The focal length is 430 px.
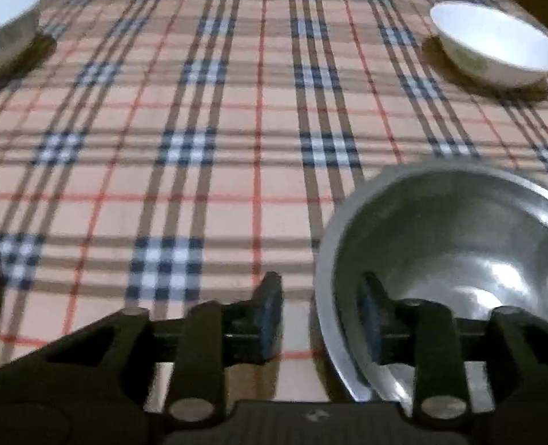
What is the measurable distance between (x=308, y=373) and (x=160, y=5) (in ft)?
1.46

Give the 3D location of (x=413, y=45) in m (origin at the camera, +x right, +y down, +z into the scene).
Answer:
(0.149, -0.190, 0.414)

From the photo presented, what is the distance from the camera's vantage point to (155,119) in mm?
307

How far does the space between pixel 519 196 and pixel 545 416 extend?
18.5 centimetres

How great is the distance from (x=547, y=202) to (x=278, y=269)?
152 mm

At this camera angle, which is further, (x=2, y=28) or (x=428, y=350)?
(x=2, y=28)

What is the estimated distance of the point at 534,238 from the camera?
0.20 meters

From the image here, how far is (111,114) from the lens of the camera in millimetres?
309

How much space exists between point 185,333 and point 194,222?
0.516 feet

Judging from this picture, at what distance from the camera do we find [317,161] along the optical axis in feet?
0.93

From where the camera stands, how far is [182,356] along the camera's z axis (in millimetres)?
81

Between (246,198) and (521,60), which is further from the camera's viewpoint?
(521,60)

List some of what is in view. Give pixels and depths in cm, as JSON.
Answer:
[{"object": "plaid-covered table", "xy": [219, 114], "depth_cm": 31.3}, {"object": "large steel bowl", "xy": [487, 246], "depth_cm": 21.2}, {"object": "wide white bowl", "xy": [496, 43], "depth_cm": 40.0}]

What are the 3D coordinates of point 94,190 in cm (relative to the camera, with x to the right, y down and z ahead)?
(-11.6, -1.9, 25.8)

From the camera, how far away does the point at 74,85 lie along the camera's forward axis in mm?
336

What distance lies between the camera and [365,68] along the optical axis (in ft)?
1.23

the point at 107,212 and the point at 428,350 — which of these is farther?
the point at 107,212

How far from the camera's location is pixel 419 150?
298 millimetres
